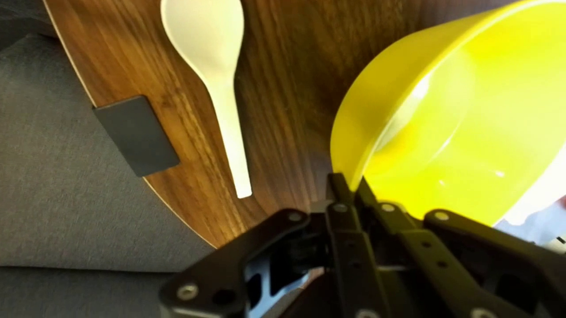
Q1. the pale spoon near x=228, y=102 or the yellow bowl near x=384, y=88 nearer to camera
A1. The yellow bowl.

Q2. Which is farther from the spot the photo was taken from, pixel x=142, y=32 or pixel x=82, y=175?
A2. Pixel x=82, y=175.

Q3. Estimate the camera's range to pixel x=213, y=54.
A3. 16.6 cm.

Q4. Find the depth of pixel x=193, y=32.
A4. 15.8 cm.

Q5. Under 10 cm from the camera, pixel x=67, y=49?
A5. No.

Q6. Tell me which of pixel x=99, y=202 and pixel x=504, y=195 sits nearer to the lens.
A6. Pixel x=504, y=195.

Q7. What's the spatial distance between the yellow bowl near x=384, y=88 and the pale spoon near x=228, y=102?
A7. 8.5 cm.

